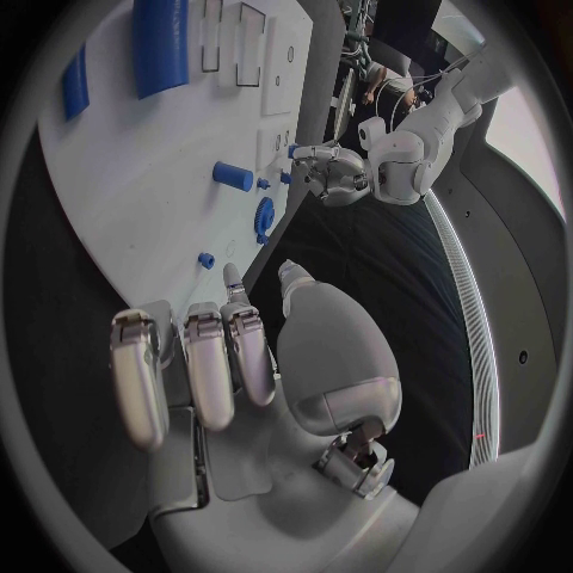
Seen from the camera, the spot at column 398, row 219 lies at a depth of 1.548 meters.
The camera is separated from the spot at column 226, row 117 by 0.117 meters.
In this image, the spot at column 241, row 121 is behind the spot at column 155, row 260 by roughly 0.036 meters.
The spot at column 154, row 235 sits 0.095 meters from the camera.
The camera is separated from the spot at column 191, row 183 by 0.113 meters.
From the viewpoint of this photo, the spot at column 279, row 111 is 0.197 meters away.
